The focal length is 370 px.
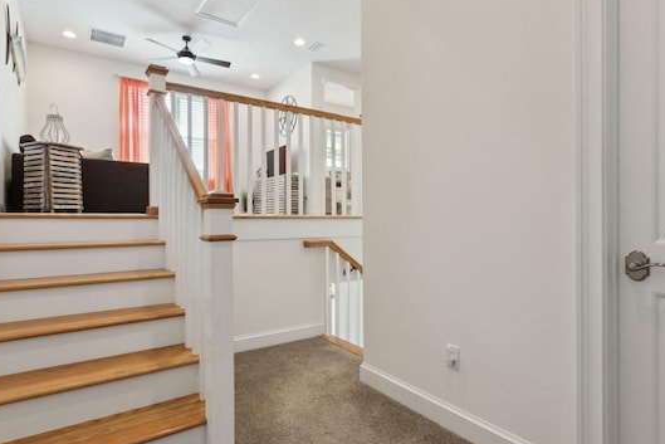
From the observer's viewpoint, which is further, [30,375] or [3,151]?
[3,151]

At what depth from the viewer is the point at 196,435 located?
4.98 ft

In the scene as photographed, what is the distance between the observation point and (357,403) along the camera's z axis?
2.05 metres

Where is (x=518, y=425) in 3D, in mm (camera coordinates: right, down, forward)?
(754, 825, 1514)

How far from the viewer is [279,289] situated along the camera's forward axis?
3069 mm

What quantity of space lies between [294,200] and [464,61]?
11.0 feet

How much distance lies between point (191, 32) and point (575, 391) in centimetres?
557

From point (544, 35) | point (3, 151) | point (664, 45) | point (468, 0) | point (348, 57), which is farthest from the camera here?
point (348, 57)

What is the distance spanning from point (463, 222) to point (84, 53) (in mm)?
6382

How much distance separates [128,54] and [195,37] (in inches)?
53.9

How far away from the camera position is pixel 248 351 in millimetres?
2867

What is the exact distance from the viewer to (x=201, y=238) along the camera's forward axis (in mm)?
1536

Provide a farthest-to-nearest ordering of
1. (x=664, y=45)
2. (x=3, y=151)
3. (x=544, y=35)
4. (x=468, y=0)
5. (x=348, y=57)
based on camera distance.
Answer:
(x=348, y=57)
(x=3, y=151)
(x=468, y=0)
(x=544, y=35)
(x=664, y=45)

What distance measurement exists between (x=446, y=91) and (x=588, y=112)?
65cm

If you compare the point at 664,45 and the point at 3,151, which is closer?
the point at 664,45

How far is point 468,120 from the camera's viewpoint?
168 centimetres

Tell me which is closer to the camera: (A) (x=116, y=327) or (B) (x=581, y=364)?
(B) (x=581, y=364)

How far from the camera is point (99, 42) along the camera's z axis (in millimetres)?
5178

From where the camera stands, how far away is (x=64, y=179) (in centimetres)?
325

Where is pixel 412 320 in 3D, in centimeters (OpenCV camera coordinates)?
(43, 52, 199)

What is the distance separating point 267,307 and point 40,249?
5.17ft

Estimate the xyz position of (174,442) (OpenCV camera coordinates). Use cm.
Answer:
(-63, 87, 147)

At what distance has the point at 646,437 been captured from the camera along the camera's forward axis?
122cm
